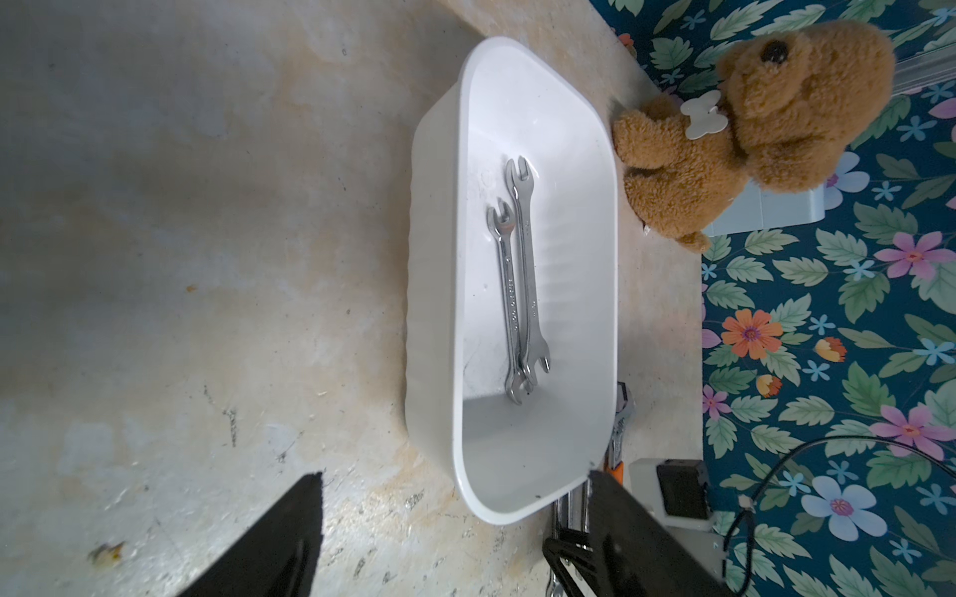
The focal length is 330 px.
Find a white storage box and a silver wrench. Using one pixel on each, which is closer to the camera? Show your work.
White storage box: pixel (516, 454), depth ≈ 22.8 cm
Silver wrench: pixel (519, 181), depth ≈ 26.8 cm
Compare the depths: 22.8 < 26.8
Answer: white storage box
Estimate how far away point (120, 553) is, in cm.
12.6
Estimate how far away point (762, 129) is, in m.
0.321
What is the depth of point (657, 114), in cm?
42.9
